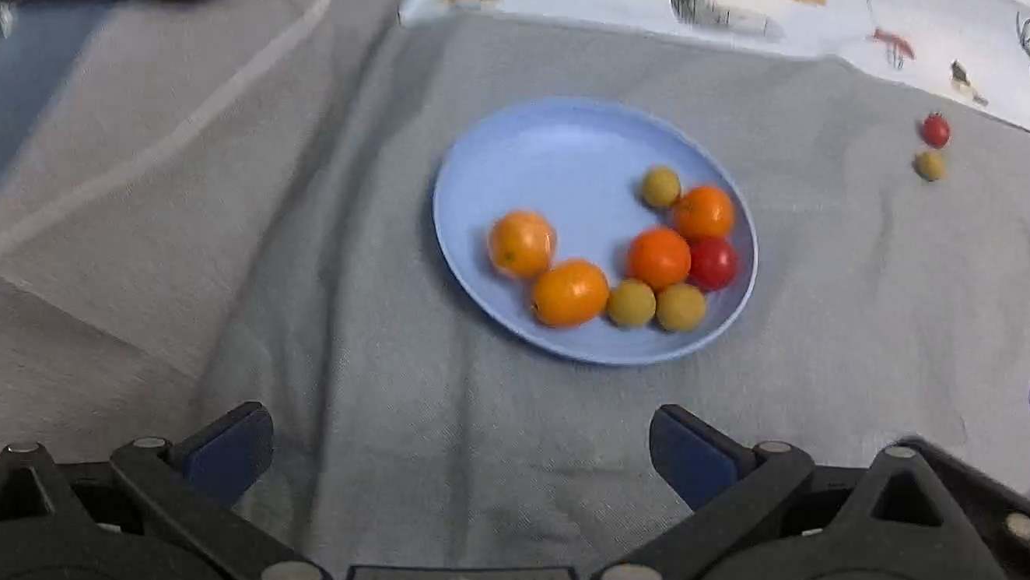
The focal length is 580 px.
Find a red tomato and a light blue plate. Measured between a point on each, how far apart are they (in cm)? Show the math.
Red tomato: at (712, 264), depth ≈ 31.1 cm
Light blue plate: at (542, 156), depth ≈ 37.4 cm
Difference in the image plane ≈ 11.6 cm
Depth difference = 37.4 - 31.1 = 6.3 cm
Total distance = √(difference in the image plane² + depth difference²) = √(11.6² + 6.3²) = 13.2 cm
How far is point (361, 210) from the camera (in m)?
0.343
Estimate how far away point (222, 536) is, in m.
0.067
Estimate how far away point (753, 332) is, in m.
0.308
